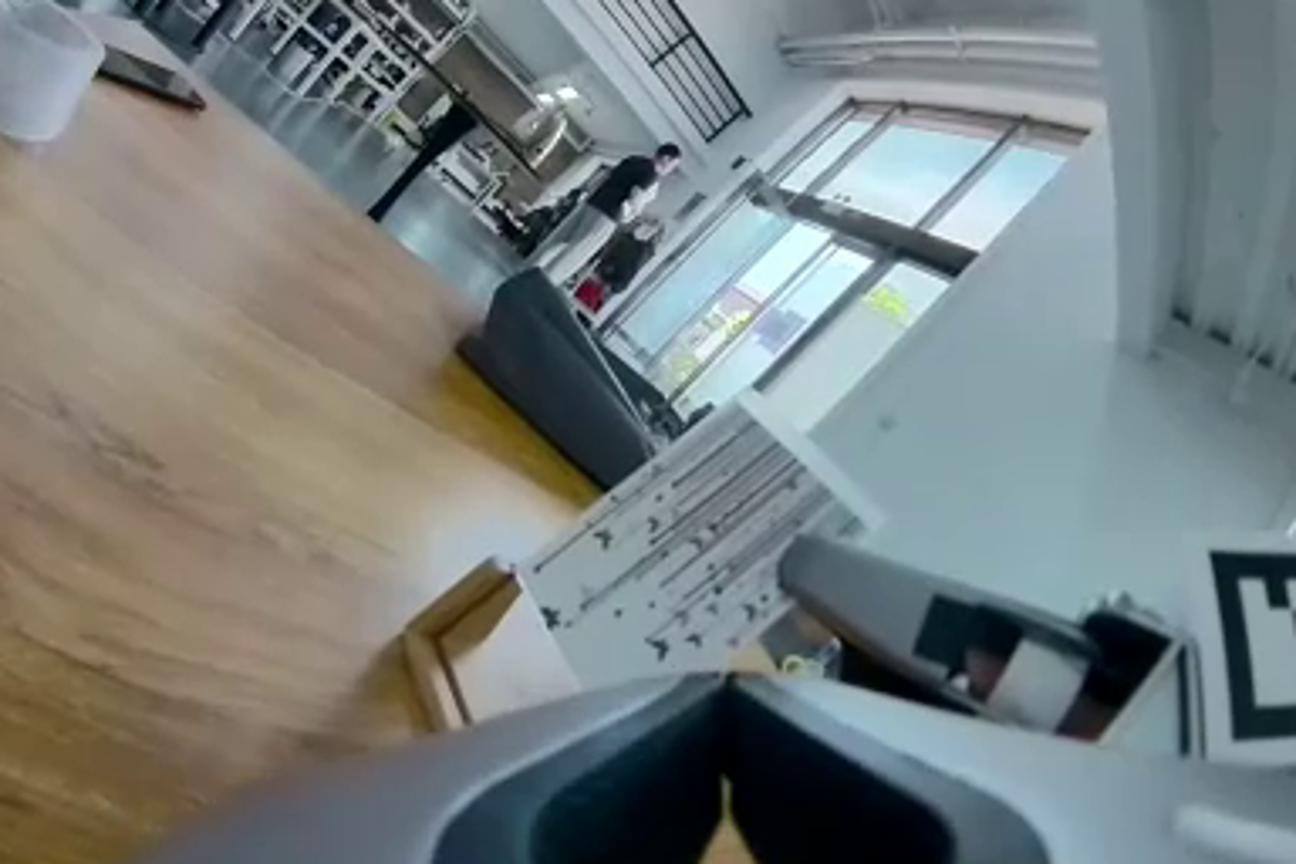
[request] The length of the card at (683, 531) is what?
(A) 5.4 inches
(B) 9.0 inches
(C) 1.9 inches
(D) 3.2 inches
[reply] A
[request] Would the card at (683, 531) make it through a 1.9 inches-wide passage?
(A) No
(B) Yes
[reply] A
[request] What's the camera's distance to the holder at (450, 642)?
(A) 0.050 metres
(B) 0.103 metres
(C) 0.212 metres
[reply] C
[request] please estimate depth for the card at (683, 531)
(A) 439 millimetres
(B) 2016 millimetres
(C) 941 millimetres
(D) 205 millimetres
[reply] D
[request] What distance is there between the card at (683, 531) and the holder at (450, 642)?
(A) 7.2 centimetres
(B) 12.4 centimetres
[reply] B
